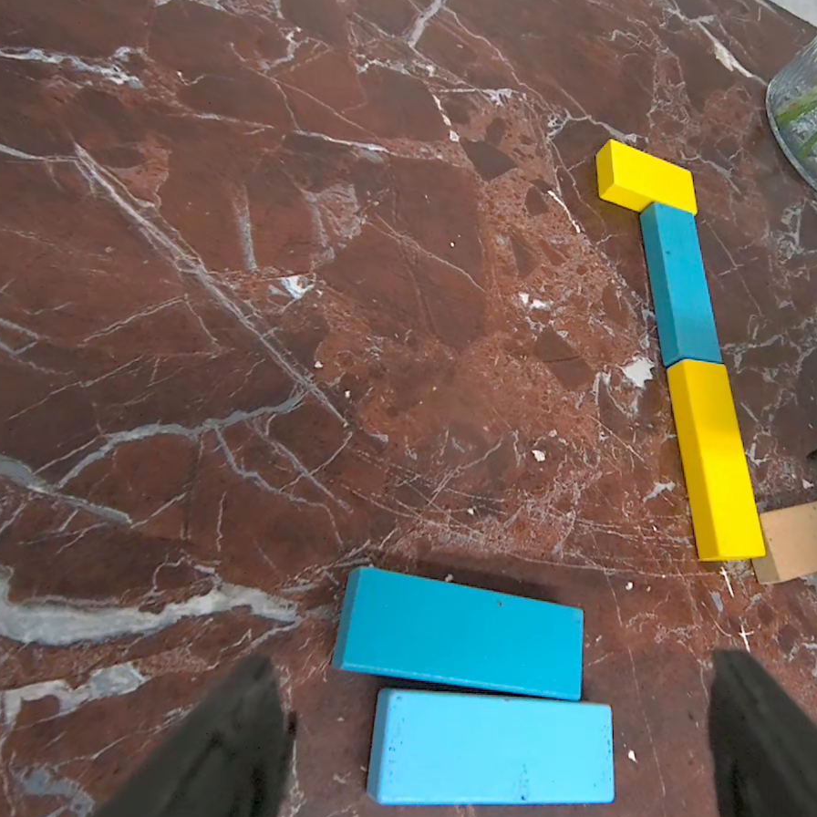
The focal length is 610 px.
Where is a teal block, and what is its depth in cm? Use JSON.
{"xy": [671, 228], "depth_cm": 34.8}
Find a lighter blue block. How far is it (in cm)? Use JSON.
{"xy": [464, 748], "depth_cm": 20.1}
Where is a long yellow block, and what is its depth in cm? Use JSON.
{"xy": [713, 456], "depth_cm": 29.7}
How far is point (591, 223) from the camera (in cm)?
34.1
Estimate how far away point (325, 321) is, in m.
0.249
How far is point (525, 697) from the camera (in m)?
0.218
